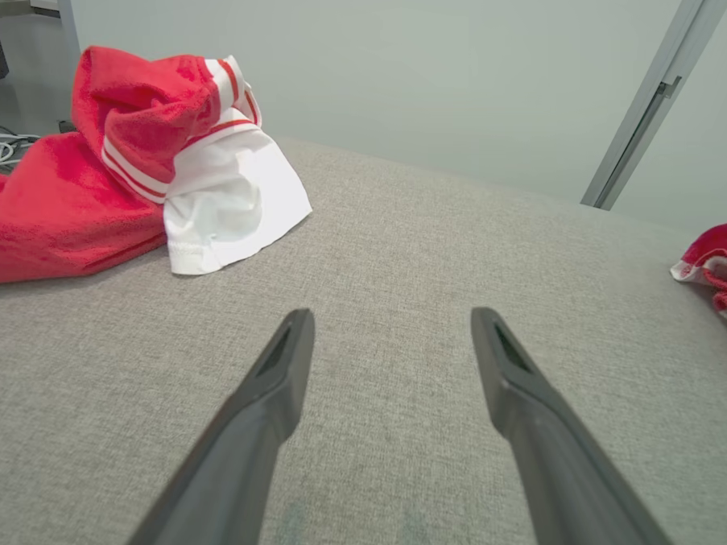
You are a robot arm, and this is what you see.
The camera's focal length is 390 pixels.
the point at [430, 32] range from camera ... 0.64 m
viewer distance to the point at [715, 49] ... 0.57 m
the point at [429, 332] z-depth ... 0.22 m
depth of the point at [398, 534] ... 0.15 m
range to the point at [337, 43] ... 0.67 m
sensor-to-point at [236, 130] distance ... 0.28 m
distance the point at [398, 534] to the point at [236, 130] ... 0.26 m
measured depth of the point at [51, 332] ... 0.20 m
